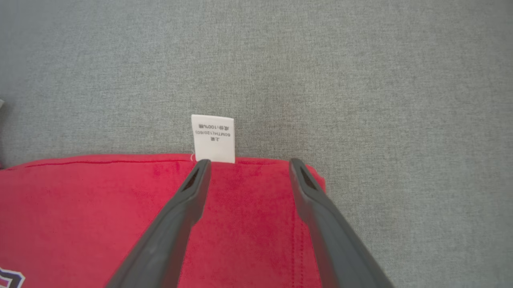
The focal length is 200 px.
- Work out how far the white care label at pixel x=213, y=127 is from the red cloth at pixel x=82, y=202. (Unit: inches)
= 4.6
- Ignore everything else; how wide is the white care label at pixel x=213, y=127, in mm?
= 24
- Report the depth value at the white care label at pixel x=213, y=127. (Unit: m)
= 0.113
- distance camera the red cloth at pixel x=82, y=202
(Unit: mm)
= 138
